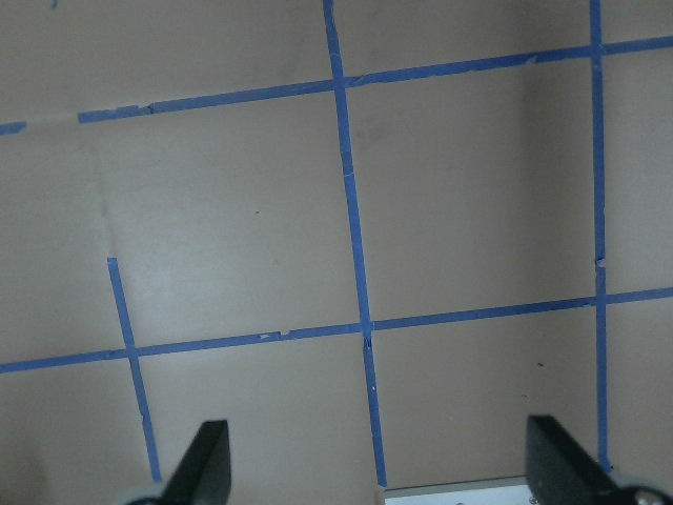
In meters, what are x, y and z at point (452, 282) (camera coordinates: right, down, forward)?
(0.115, 0.030, 0.492)

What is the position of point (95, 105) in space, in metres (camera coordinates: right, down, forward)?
(-0.231, -0.139, 0.462)

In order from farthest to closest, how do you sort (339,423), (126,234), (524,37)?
(339,423), (126,234), (524,37)

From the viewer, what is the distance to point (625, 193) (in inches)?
18.57

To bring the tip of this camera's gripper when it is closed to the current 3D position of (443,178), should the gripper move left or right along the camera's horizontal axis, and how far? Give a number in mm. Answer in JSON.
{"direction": "right", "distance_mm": 89}

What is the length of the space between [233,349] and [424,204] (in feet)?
0.804

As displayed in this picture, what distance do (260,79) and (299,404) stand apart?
0.331 metres

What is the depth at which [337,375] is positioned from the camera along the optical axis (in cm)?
51.4

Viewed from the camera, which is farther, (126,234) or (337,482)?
(337,482)

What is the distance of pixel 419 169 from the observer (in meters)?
0.470

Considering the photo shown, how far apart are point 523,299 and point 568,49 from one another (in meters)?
0.239

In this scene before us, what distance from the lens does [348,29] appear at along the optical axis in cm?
44.6

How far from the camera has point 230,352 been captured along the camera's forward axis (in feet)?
1.674

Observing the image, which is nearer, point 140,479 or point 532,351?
point 532,351

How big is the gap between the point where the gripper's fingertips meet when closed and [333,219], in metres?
0.334

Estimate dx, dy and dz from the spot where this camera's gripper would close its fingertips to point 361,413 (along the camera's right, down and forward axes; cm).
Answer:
(1.2, 11.5, 36.2)

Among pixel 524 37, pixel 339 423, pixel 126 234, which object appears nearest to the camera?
pixel 524 37

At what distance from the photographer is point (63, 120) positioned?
465mm

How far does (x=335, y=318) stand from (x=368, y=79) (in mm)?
235

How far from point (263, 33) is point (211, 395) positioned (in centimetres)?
36.6

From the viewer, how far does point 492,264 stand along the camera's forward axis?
488 millimetres

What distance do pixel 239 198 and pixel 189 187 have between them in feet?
0.160

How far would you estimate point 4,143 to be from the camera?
1.543 feet

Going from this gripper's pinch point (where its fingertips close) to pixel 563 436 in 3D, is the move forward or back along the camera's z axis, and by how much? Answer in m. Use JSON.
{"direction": "back", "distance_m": 0.031}

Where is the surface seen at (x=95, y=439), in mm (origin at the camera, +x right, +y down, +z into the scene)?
(-266, 204, 533)

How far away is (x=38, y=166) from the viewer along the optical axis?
474mm

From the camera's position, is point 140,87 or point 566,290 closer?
point 140,87
